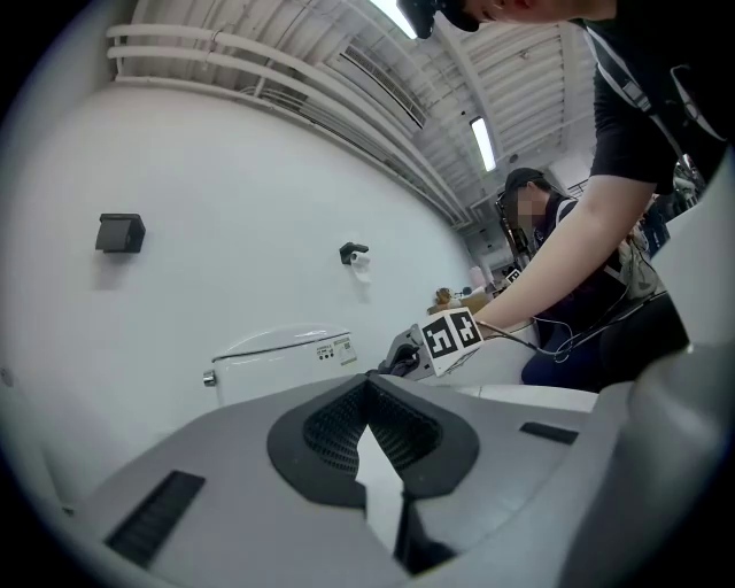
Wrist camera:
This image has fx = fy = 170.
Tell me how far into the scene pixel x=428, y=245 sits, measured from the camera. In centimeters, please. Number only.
214.0

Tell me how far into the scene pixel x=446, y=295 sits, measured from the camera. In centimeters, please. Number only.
167.4

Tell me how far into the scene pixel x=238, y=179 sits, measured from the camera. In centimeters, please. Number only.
69.7

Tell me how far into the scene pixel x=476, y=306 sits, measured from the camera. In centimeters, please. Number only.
120.9

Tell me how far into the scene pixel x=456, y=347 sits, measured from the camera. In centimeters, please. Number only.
20.7

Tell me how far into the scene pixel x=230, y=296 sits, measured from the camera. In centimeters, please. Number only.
56.4

